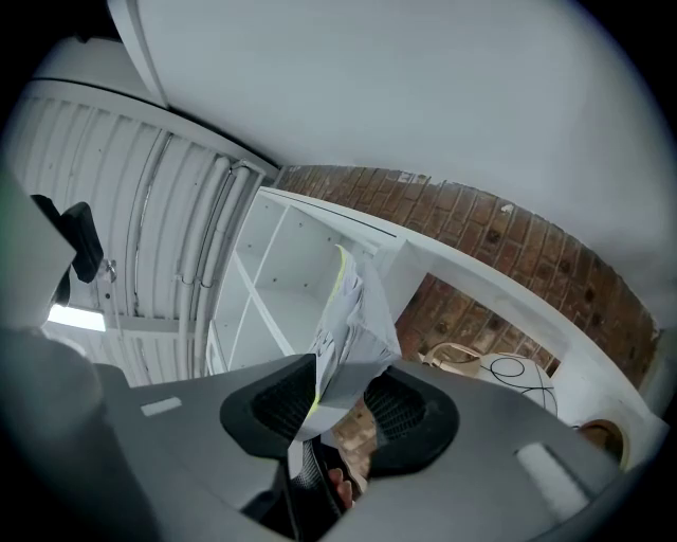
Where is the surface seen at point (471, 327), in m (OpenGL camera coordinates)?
(0.357, -0.146, -0.348)

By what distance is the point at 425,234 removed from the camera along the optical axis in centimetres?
46.6

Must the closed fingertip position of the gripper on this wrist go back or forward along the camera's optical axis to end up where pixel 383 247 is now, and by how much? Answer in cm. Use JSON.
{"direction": "forward", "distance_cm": 11.4}

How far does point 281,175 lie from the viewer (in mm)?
1197

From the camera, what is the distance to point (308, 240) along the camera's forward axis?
49.5 centimetres

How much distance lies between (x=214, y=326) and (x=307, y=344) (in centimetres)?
67.7

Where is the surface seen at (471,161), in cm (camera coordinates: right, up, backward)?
(34.9, 29.5, -29.8)

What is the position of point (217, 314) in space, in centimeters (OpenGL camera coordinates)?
(-62.7, -21.4, -70.3)

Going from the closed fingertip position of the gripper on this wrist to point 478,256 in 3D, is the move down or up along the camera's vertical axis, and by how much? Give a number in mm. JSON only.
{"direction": "up", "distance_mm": 100}

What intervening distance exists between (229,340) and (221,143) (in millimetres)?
1367

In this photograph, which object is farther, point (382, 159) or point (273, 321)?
point (382, 159)

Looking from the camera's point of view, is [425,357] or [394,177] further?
[394,177]

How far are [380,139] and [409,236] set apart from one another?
448 mm

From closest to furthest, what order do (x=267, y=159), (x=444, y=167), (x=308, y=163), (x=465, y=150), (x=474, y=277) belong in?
1. (x=474, y=277)
2. (x=465, y=150)
3. (x=444, y=167)
4. (x=308, y=163)
5. (x=267, y=159)

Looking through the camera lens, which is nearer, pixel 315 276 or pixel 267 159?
pixel 315 276

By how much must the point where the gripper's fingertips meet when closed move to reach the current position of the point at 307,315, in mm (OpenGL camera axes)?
(-84, -71, -351)

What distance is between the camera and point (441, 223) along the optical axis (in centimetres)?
43.7

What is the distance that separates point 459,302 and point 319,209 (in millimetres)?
433

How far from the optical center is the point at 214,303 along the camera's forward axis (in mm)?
1262

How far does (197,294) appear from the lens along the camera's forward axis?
1.17m

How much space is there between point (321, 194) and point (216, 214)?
2.919ft

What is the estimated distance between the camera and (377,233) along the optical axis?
0.23 metres

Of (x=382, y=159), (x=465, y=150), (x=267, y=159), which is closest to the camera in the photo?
(x=465, y=150)

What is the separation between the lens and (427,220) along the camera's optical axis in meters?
0.47

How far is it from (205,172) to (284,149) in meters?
0.80

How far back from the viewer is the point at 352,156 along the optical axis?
613 mm

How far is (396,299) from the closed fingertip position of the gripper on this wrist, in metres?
0.24
